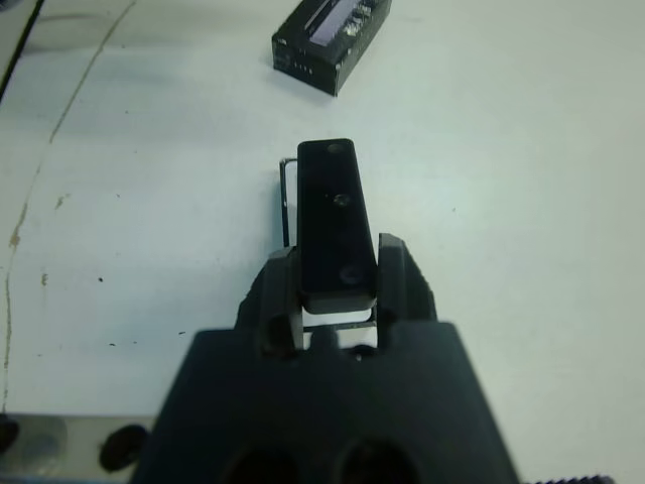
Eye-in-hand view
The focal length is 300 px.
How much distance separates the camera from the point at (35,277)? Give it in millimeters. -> 169 millimeters
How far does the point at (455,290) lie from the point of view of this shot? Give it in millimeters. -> 192 millimeters
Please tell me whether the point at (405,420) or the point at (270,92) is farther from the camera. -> The point at (270,92)
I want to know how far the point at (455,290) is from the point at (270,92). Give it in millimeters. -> 193 millimeters
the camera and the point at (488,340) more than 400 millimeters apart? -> No
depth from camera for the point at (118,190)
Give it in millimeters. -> 189 millimeters
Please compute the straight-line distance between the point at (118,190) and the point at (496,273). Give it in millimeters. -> 250 millimeters
